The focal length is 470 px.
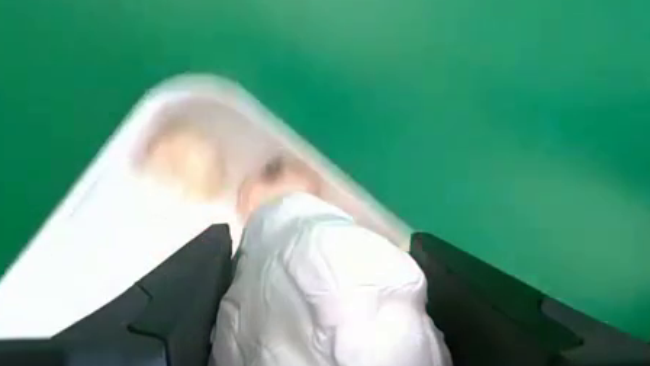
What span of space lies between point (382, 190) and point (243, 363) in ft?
0.59

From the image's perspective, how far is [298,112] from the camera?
0.23m

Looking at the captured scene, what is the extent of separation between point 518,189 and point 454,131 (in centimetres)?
5.0

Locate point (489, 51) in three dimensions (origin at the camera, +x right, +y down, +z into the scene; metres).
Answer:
(0.080, -0.064, 0.235)

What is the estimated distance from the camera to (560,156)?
0.845 ft

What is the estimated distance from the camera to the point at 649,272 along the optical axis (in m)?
0.29

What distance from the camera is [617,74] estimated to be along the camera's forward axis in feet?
0.81

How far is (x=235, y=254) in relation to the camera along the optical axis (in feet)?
0.31

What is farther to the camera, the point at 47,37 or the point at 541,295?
the point at 47,37

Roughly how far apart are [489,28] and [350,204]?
4.29 inches

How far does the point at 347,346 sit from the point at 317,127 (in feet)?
0.55

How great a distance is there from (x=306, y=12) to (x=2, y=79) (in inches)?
5.76

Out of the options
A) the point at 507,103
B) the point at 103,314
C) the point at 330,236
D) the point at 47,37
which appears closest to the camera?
the point at 103,314

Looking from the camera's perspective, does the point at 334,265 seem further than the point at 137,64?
No

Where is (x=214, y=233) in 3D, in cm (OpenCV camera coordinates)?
(-2.4, 1.1, 10.0)

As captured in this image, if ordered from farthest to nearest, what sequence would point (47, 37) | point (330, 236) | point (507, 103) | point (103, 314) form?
point (507, 103), point (47, 37), point (330, 236), point (103, 314)

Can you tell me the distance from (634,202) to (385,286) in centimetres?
24.8

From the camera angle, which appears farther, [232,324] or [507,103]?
[507,103]

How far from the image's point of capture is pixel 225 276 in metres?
0.09

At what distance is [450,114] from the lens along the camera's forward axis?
242mm

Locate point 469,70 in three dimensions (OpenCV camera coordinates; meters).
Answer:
(0.070, -0.056, 0.236)

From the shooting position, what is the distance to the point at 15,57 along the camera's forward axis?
0.667ft

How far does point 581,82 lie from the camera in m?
0.25
